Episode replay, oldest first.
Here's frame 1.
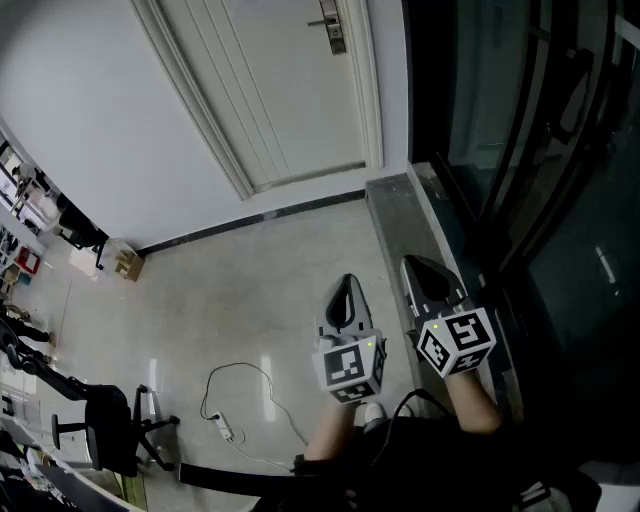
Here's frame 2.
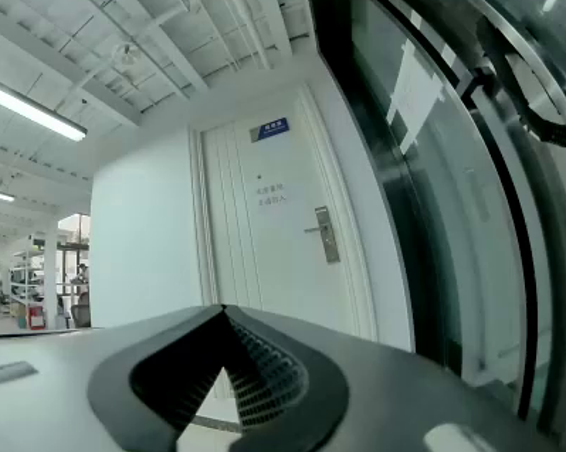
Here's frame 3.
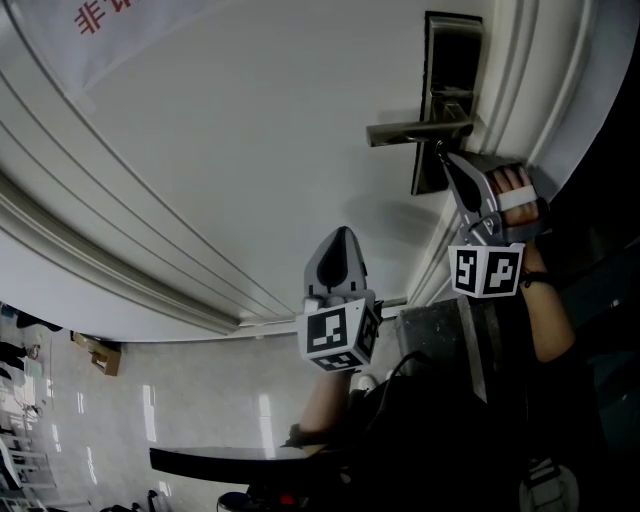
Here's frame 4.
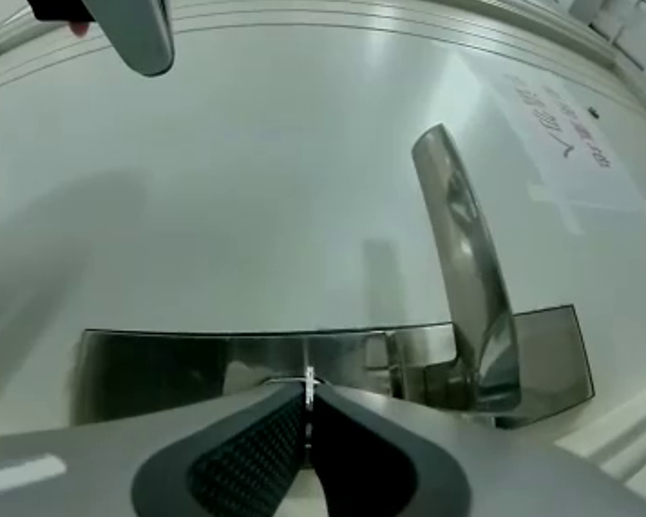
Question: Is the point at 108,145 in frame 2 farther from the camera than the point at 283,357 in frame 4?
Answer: Yep.

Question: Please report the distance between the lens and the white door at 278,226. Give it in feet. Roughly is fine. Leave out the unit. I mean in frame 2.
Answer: 5

